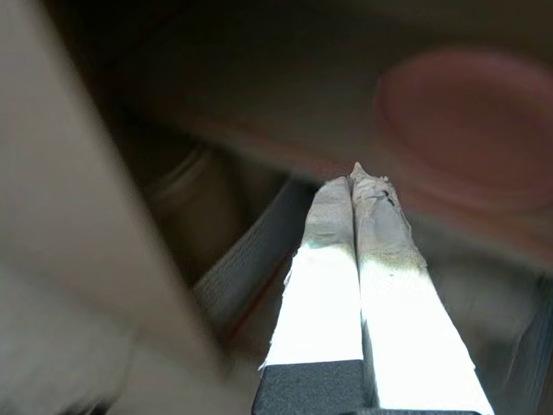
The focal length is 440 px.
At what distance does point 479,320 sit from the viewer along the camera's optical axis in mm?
532

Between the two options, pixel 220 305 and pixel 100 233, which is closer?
pixel 100 233

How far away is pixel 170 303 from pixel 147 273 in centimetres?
6.2

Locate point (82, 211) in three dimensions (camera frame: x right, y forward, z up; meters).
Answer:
(-0.169, 0.401, -0.004)

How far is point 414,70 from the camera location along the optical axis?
442 millimetres

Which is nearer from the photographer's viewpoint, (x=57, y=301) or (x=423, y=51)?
(x=423, y=51)

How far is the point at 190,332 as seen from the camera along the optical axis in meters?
0.545

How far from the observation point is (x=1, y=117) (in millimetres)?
326

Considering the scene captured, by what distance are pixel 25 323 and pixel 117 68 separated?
1.964 ft

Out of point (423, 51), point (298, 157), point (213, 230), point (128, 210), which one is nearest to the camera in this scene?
point (128, 210)

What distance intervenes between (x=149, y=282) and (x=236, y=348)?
293 millimetres

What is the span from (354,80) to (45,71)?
0.317m

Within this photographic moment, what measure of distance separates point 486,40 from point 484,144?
0.549 feet

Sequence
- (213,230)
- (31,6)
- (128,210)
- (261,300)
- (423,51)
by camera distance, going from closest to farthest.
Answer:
(31,6)
(128,210)
(423,51)
(213,230)
(261,300)

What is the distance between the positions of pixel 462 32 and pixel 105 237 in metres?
0.448

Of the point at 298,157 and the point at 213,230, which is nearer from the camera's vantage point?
the point at 298,157

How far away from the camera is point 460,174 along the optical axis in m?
0.373

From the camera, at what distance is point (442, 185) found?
358 millimetres

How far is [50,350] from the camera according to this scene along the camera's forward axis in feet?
2.774

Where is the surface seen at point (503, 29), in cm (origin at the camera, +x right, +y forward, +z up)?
(25.4, 47.1, 19.9)

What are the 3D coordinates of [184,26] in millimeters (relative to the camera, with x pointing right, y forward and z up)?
(-115, 572, 229)

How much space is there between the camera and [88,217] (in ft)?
1.322

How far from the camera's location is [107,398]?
30.77 inches
